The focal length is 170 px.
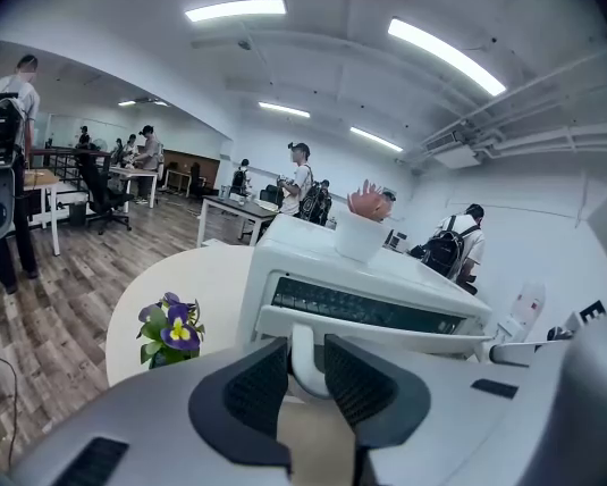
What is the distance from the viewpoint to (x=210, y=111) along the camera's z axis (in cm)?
328.9

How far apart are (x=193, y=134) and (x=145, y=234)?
154.20 inches

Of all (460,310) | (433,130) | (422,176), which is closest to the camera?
(460,310)

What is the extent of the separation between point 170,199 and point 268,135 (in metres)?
3.243

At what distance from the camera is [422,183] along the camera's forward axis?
4.253 meters

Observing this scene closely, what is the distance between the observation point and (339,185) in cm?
471.8

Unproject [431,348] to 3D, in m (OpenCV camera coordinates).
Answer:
(0.136, 0.109, 0.137)

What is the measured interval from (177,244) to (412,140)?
529.1cm

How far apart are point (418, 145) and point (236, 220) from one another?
4.696 m

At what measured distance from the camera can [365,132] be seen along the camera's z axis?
3403mm

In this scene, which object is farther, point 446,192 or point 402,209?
point 402,209

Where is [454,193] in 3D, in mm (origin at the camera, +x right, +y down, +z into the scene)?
(3227, -1113, 2929)

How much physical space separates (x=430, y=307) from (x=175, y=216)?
3.892 meters

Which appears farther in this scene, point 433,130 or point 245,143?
point 245,143

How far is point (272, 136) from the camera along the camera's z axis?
4.553m

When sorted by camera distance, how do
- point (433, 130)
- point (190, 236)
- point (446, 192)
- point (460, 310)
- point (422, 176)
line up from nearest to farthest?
point (460, 310), point (190, 236), point (433, 130), point (446, 192), point (422, 176)

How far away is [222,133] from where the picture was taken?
410.8cm

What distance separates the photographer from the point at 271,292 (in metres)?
0.157

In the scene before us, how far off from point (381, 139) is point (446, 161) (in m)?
1.490

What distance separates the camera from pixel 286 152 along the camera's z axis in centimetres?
465.4

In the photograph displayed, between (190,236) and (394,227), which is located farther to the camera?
(394,227)

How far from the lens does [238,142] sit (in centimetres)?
459.7

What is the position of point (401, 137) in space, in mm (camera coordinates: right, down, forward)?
(2408, -2653, 3602)
